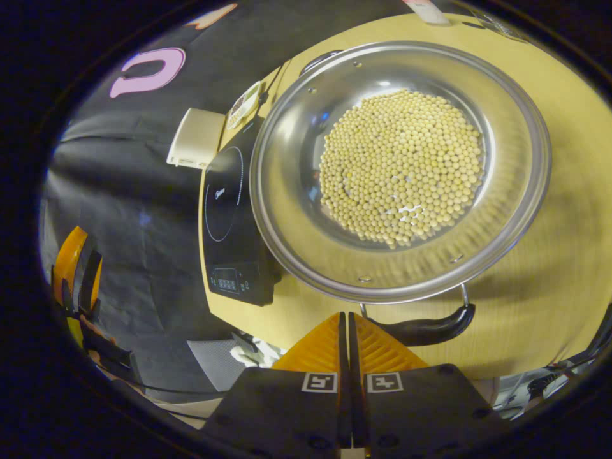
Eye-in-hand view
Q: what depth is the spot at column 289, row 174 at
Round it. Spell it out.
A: ten inches
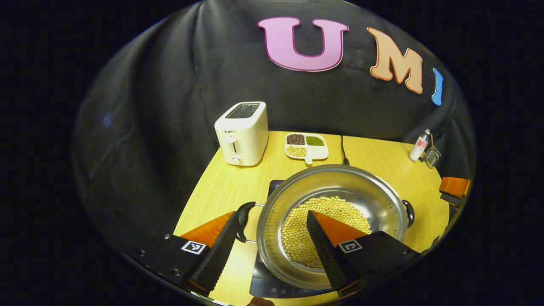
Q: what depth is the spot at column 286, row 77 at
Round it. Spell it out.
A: sixteen inches
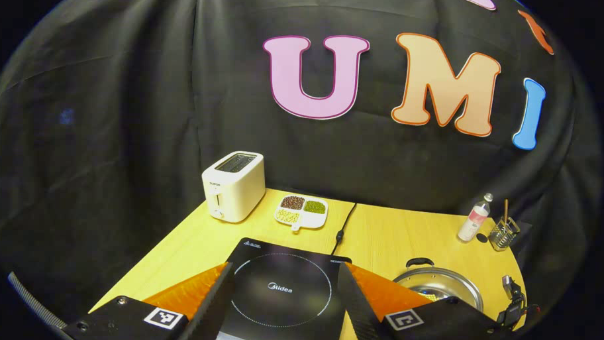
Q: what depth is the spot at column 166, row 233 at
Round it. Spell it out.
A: twenty-eight inches
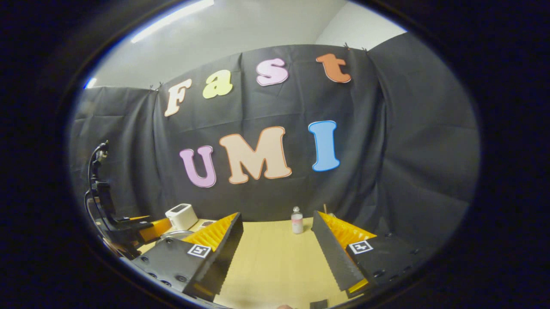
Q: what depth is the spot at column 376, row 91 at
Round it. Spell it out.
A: twenty-eight inches
